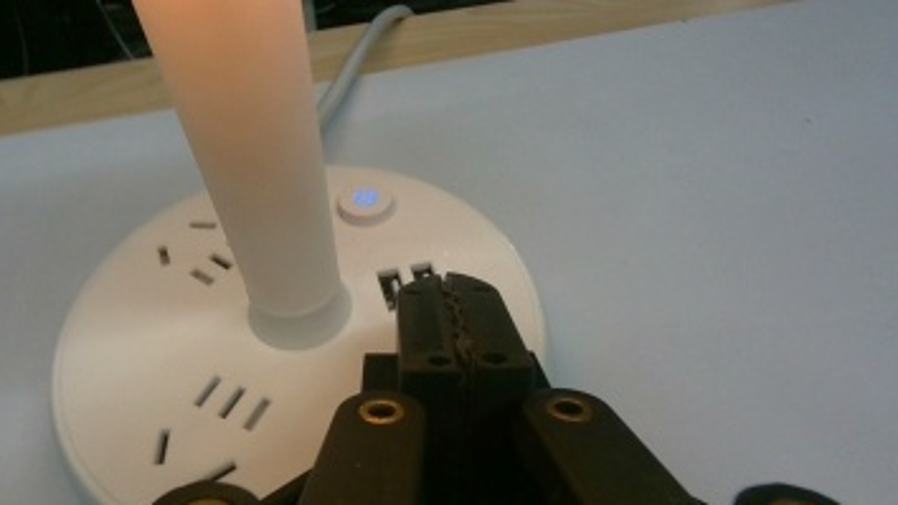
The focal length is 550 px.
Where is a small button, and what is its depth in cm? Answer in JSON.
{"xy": [364, 201], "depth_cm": 15.3}
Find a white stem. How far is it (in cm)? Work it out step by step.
Position in the image: (257, 163)
Endpoints: (199, 166), (317, 120)
Span in the image = sqrt((317 - 199)**2 + (166 - 120)**2) = 127 px
True span ~ 2.1 cm
Distance = focal length * true span / span in the image = 550 * 2.1 / 127 = 9.1 cm
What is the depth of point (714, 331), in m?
0.162
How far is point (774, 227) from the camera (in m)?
0.187
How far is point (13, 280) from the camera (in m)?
0.183
